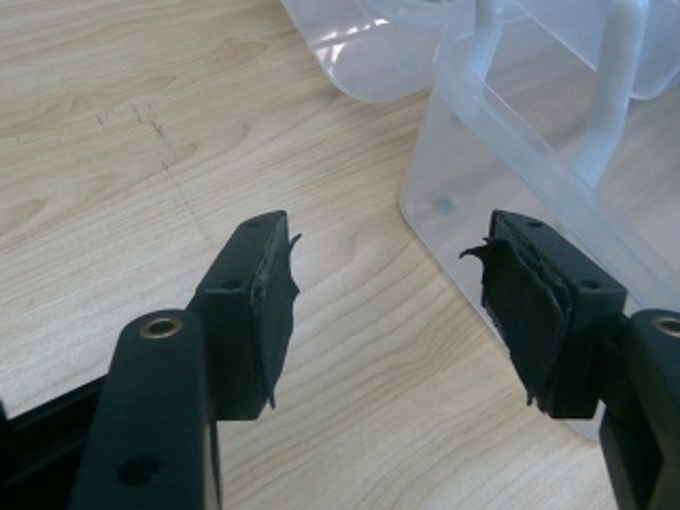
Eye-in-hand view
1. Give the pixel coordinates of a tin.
I can't answer that: there isn't a tin in the photo.
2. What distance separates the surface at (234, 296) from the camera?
Roughly 78 mm.
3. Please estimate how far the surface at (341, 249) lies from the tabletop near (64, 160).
Roughly 160 mm.
